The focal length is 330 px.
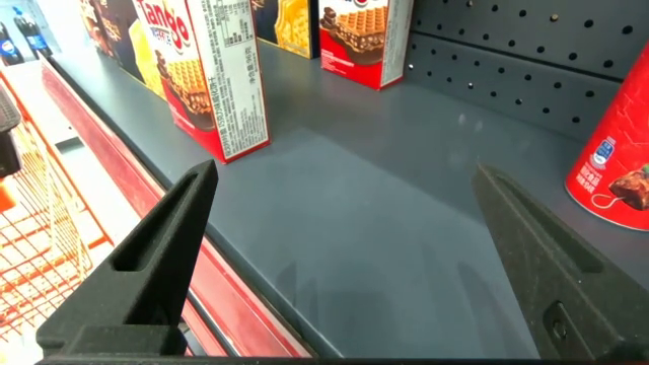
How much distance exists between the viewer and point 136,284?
0.072m

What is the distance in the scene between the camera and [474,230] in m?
0.244

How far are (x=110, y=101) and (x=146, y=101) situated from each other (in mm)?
44

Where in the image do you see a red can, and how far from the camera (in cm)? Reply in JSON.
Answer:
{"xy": [619, 152], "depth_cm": 22.7}

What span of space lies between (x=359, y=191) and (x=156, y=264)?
209mm

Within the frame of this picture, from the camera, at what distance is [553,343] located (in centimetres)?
8.2

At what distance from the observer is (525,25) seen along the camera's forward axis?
317 mm

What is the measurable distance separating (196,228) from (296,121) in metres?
0.262

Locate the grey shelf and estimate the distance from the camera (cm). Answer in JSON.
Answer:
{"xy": [385, 223], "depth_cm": 25.0}

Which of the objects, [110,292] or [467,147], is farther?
[467,147]

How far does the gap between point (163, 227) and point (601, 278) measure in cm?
10.9

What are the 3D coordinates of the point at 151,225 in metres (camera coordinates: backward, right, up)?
(-0.090, -0.046, -0.012)

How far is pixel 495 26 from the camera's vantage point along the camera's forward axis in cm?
33.5

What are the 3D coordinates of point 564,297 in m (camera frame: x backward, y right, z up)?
(-0.077, 0.056, -0.027)

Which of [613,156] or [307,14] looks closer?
[613,156]

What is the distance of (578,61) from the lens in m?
0.302

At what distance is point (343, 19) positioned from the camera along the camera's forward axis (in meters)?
0.393

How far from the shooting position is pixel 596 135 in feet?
0.803

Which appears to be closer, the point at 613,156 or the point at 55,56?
the point at 613,156
